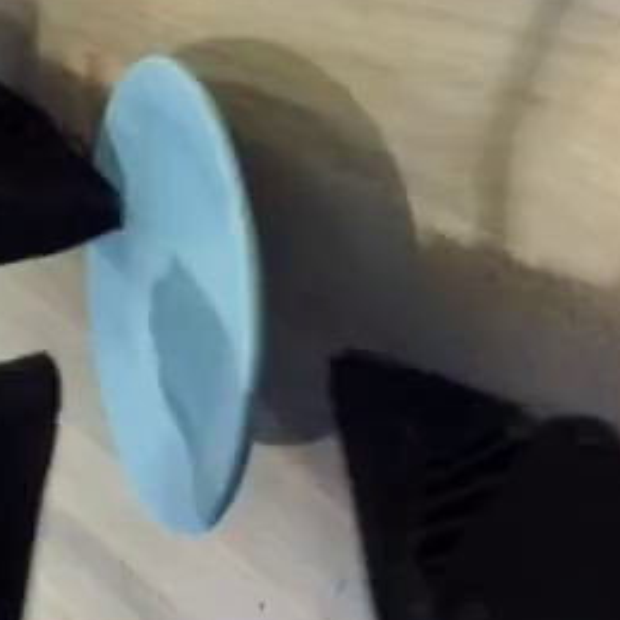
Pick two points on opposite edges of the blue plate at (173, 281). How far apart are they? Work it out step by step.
True size: about 10.8 cm
Opposite edges: (173, 61), (173, 530)
Size in the image = 530 - 61 = 469 px
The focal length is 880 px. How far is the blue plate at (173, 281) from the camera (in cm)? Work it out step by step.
Depth = focal length * true size / size in the image = 880 * 10.8 / 469 = 20.3 cm
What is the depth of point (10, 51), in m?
0.264
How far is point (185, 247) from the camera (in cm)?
20.0
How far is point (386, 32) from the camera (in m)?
0.180
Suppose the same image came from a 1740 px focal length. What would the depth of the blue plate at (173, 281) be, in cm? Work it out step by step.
Depth = focal length * true size / size in the image = 1740 * 10.8 / 469 = 40.1 cm
